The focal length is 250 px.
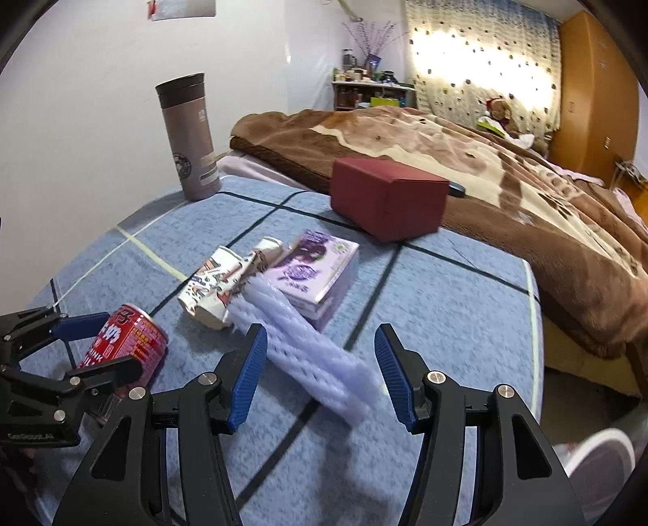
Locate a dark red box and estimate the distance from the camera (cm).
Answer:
[388,198], 21.4 cm

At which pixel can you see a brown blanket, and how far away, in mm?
(486,170), 590 mm

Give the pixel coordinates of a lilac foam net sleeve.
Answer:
(307, 344)

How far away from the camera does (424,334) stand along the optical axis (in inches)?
6.84

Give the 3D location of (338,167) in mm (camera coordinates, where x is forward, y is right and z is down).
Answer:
(269, 24, -116)

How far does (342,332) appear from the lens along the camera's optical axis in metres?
0.179

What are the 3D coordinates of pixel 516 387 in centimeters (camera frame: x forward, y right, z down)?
(12.7, 14.8, 8.8)

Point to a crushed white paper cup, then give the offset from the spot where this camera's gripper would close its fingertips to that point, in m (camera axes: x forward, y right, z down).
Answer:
(220, 287), offset (0.035, -0.068, -0.024)

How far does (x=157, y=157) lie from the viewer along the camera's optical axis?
3.007 feet

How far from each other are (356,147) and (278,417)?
683 millimetres

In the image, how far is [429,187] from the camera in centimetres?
22.8

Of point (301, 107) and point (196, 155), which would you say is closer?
point (196, 155)

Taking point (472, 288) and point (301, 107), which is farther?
point (301, 107)

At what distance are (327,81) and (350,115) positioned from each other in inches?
57.73

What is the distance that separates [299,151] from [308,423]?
0.571 metres

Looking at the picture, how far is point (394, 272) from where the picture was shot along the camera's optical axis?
0.735 feet

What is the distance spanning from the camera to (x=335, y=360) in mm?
133

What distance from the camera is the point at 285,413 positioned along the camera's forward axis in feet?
0.445

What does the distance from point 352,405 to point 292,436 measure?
0.141ft

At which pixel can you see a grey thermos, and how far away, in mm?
(190, 141), 288 mm

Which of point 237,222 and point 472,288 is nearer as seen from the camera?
point 472,288

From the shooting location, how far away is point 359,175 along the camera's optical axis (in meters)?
0.238

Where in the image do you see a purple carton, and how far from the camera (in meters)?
(316,275), 0.174 meters
